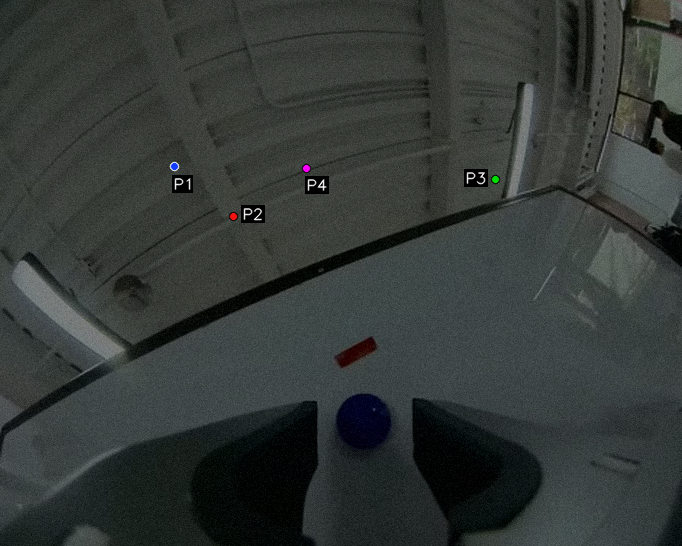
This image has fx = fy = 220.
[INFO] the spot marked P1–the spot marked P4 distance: 0.73 m.
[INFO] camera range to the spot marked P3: 1.97 m.
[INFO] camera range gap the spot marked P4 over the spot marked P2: 0.19 m.
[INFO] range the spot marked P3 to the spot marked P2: 2.50 m.
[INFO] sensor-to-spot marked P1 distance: 0.96 m.
